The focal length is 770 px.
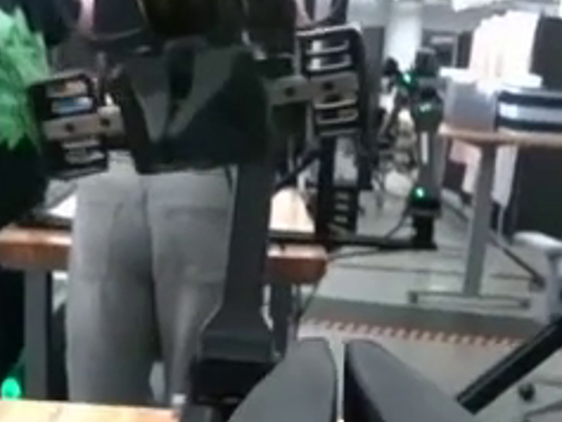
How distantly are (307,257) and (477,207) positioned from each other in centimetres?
260.2

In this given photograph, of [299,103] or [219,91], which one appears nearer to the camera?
[219,91]

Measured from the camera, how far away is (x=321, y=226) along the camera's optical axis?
1952 mm

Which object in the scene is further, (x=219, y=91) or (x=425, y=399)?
(x=219, y=91)

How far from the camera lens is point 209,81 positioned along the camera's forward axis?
14.95 inches

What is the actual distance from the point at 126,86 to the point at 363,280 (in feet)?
13.098

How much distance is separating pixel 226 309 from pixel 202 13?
15.19 inches

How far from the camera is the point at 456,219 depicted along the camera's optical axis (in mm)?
4741

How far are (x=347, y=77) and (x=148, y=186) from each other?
869mm

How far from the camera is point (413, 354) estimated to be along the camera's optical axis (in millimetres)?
3475

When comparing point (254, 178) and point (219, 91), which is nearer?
point (219, 91)

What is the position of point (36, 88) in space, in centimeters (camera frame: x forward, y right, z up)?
(42.4, -13.4, 6.7)

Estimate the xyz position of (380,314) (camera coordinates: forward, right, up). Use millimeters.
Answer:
(3912, 505, -528)

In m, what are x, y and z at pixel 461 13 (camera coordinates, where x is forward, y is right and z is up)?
(4.873, 1.124, 1.234)

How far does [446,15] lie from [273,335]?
4459 millimetres

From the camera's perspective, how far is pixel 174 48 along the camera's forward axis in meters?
0.405

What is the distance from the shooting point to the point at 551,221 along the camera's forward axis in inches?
168.14

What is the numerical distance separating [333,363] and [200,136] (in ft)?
0.913

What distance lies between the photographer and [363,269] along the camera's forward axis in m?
4.481

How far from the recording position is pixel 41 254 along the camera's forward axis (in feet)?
5.814

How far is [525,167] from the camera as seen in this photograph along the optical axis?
423.1 cm

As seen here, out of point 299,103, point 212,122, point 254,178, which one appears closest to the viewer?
point 212,122

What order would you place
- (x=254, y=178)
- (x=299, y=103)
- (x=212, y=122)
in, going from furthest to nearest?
(x=254, y=178) → (x=299, y=103) → (x=212, y=122)
